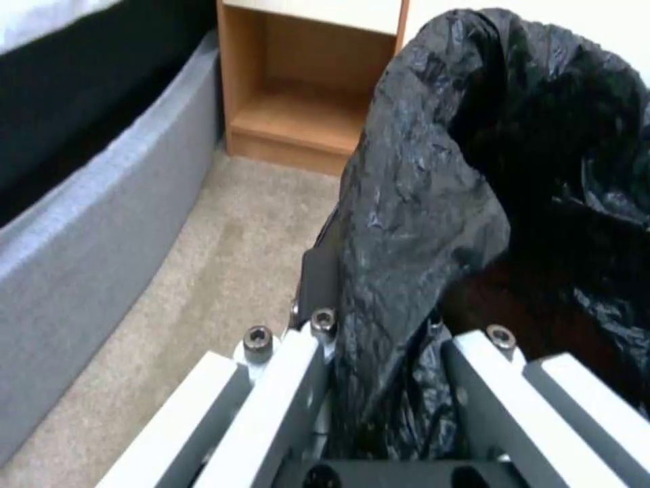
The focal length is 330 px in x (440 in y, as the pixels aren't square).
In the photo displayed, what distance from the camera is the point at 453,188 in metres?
0.113

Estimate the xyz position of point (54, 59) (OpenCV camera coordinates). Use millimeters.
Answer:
(-339, -172, 409)

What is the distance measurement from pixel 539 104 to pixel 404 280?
0.392 feet

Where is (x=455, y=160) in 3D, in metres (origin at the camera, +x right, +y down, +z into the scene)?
(0.047, -0.022, 0.119)

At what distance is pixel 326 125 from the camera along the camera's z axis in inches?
34.01

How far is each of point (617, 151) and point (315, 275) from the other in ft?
0.548

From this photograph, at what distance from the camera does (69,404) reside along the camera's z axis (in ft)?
1.467

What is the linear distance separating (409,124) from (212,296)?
0.525 m

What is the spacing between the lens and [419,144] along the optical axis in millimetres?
121

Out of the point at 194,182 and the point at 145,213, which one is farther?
the point at 194,182

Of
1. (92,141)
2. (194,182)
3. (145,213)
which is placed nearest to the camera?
(92,141)

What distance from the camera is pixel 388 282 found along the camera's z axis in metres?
0.100

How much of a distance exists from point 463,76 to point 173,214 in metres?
0.607

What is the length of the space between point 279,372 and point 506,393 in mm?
54

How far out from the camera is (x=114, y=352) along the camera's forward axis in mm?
501

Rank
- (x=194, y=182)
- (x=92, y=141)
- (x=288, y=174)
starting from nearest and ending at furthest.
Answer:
(x=92, y=141) < (x=194, y=182) < (x=288, y=174)

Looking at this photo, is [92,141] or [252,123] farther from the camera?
[252,123]

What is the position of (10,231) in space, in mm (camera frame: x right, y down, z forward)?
(-361, -10, 375)

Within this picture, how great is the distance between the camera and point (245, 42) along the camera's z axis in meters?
0.834

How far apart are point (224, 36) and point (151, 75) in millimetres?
191

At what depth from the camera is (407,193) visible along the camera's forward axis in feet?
0.372

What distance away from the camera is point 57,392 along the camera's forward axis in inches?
17.32

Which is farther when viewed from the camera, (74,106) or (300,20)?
(300,20)
